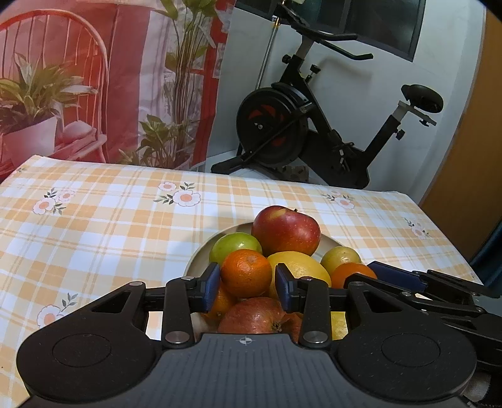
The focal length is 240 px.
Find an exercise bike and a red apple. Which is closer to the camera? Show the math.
Exercise bike: at (274, 133), depth ≈ 124.4 cm
Red apple: at (279, 228), depth ≈ 21.4 cm
Compare the depths: 21.4 < 124.4
Closer: red apple
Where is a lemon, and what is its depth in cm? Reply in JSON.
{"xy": [300, 264], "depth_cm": 18.0}
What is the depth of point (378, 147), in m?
0.94
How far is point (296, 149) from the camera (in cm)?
122.6
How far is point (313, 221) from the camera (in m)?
0.23
